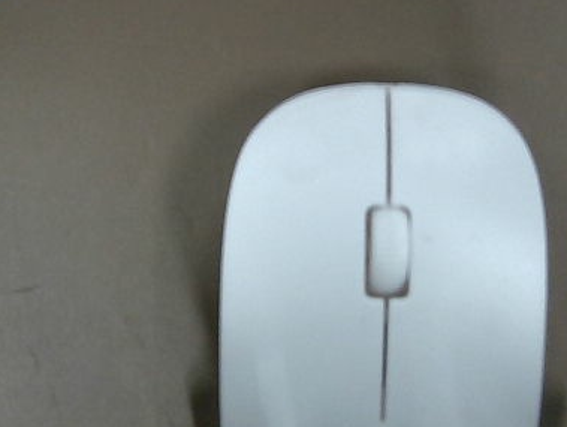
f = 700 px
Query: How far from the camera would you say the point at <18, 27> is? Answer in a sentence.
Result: The depth of the point at <18, 27> is 13 cm.
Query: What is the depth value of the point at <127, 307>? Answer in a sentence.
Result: The scene depth at the point at <127, 307> is 15 cm.
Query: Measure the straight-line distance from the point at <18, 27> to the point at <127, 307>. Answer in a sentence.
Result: From the point at <18, 27> to the point at <127, 307> it is 6 cm.
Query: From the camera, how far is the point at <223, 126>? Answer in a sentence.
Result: The point at <223, 126> lies at roughly 13 cm from the camera.
